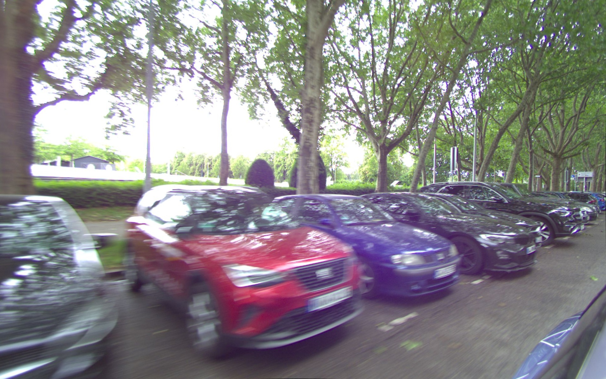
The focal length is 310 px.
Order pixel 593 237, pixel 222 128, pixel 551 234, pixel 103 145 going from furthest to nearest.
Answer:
pixel 103 145 → pixel 222 128 → pixel 593 237 → pixel 551 234

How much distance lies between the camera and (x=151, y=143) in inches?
526

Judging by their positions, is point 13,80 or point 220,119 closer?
point 13,80

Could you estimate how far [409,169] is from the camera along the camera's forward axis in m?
72.3

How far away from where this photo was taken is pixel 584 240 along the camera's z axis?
30.1 ft

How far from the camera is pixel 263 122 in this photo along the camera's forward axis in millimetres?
25533

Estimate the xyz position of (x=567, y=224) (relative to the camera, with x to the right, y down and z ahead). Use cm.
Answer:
(700, 96, 817)

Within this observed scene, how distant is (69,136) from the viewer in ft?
190

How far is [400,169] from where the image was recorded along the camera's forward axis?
72.1 m

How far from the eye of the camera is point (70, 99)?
1190 cm

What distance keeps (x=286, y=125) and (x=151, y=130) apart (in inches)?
329

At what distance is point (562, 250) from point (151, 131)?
1440 cm

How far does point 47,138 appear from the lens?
201ft

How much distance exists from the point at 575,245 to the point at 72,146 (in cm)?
6963

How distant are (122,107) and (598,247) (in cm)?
2007

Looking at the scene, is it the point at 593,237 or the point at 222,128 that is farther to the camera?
the point at 222,128

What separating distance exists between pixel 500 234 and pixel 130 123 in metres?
17.9

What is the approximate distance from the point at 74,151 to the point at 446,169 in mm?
69211

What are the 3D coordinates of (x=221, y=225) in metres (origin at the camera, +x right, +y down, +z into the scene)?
(-1.18, 0.59, 4.77)

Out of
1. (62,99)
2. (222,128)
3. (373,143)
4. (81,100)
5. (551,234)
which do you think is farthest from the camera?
(373,143)

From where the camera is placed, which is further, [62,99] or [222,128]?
[222,128]

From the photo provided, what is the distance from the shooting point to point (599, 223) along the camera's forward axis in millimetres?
14126

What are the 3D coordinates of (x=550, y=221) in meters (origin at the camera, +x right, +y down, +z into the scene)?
(6.82, 0.94, 8.48)
